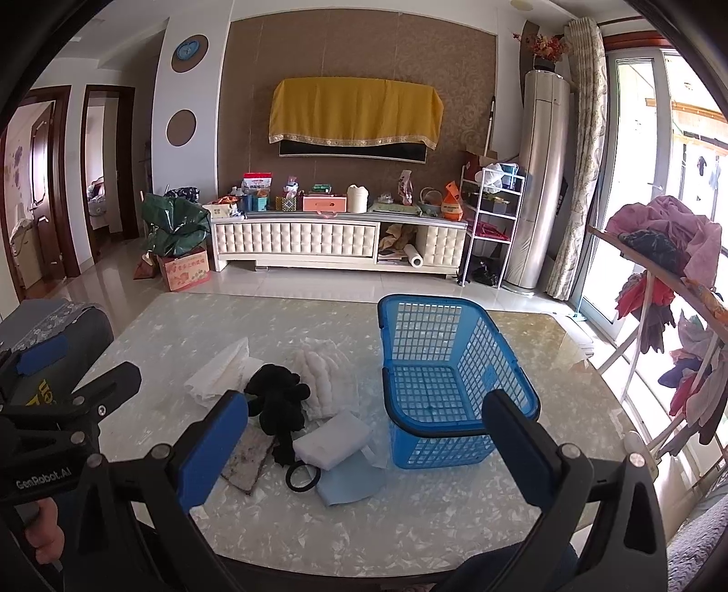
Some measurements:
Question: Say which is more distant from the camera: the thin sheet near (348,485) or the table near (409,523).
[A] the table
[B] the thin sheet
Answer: [B] the thin sheet

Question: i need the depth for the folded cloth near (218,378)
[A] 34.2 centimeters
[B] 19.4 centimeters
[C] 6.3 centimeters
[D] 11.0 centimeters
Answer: [A] 34.2 centimeters

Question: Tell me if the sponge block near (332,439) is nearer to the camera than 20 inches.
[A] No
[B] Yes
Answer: [B] Yes

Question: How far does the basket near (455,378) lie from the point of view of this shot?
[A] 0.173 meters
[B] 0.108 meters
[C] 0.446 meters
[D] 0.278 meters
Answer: [C] 0.446 meters

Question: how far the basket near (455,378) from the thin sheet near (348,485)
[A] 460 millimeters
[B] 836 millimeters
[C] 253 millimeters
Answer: [C] 253 millimeters

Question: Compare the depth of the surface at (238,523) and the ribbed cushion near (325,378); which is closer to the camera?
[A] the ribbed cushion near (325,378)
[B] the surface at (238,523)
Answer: [B] the surface at (238,523)

